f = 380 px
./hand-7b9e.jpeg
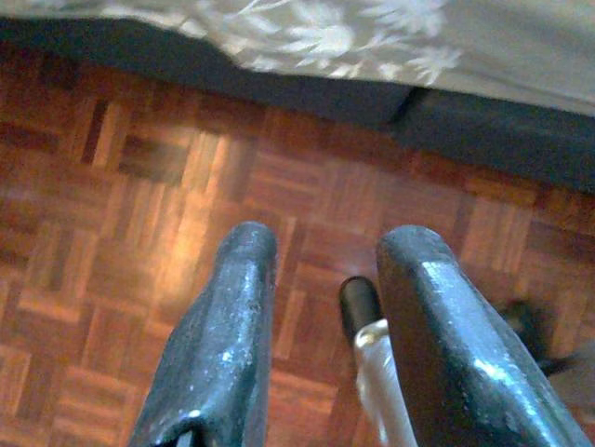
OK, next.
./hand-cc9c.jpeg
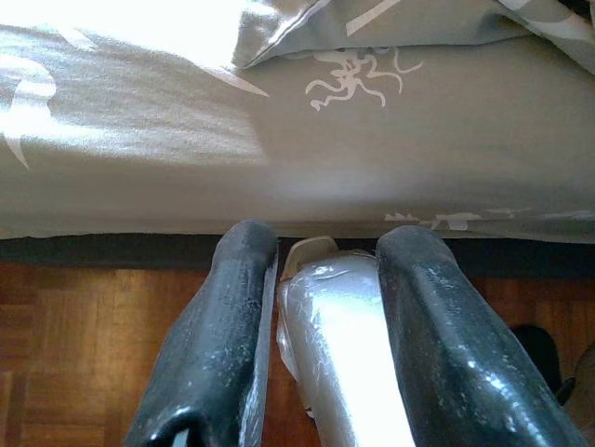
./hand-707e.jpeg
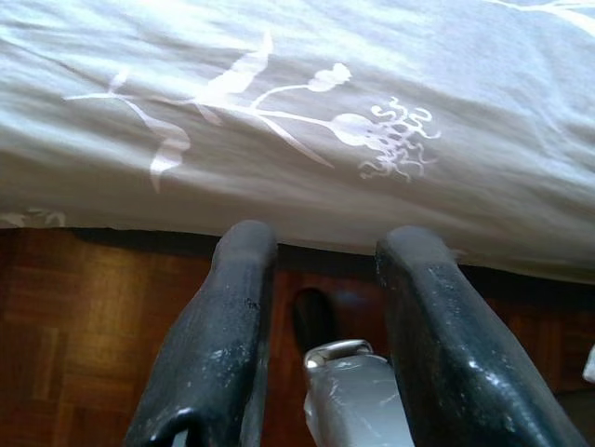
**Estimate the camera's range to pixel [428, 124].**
about 9.3 in

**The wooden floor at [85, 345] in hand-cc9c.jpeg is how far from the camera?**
about 23.7 in

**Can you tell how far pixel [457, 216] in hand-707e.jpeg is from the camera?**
about 10.7 in

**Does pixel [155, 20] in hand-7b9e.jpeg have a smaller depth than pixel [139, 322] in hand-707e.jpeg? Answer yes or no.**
yes

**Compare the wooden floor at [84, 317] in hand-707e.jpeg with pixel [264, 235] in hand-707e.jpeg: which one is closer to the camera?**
pixel [264, 235] in hand-707e.jpeg

